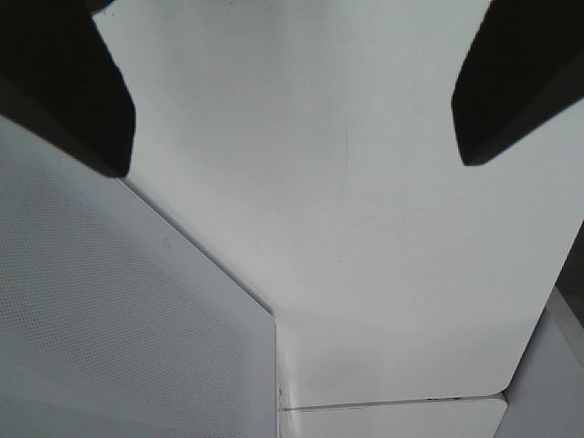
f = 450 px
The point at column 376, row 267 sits 51.3 cm from the camera.
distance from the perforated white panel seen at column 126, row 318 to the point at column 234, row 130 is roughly 18.0 cm
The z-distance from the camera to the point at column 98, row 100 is 10.4 cm.
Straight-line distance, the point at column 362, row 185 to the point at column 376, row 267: 11.7 cm.
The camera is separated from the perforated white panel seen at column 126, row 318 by 34.4 cm.
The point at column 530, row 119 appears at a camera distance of 9.3 cm.
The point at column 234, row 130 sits 39.3 cm from the camera.
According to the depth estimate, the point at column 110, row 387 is 30.6 cm from the camera.
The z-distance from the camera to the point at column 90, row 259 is 33.9 cm.
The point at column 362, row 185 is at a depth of 43.8 cm.
